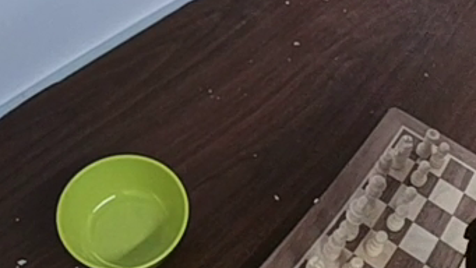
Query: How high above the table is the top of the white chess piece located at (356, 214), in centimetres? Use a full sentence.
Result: Measured up from the table, the highest point of the white chess piece located at (356, 214) is at 2.7cm.
